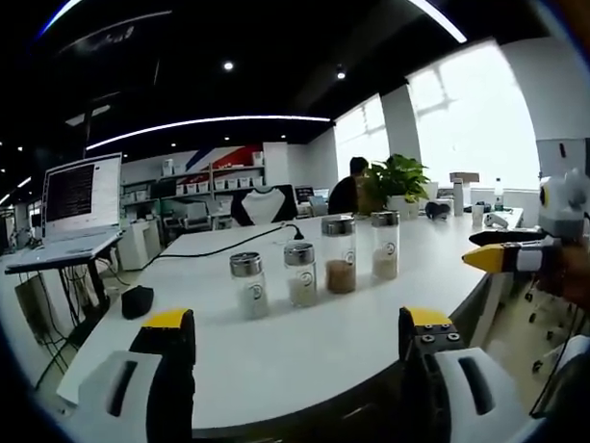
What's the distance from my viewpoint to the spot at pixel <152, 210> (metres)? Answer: 4.270
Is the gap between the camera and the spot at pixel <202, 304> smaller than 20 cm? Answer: no
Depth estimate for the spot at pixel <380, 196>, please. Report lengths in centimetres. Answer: 109.4
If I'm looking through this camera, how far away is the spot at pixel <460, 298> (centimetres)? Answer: 21.6
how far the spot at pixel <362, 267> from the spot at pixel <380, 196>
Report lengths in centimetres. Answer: 79.5
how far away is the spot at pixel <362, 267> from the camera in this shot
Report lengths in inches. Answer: 16.6
